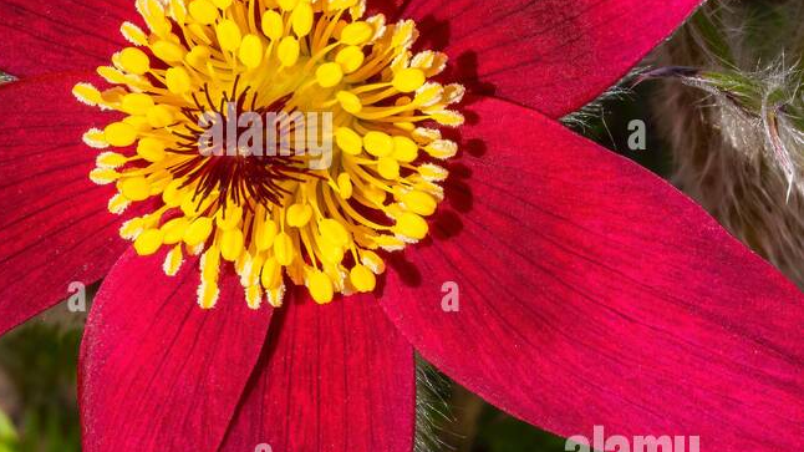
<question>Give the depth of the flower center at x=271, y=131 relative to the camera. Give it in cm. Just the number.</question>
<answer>17.5</answer>
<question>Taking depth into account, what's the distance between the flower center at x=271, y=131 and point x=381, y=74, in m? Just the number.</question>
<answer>0.009</answer>
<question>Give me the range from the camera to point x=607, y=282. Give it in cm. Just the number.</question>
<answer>17.2</answer>
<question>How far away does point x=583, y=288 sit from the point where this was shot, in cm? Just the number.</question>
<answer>17.3</answer>
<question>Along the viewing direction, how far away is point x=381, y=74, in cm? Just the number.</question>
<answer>17.7</answer>
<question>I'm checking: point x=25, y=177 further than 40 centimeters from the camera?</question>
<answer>No.</answer>
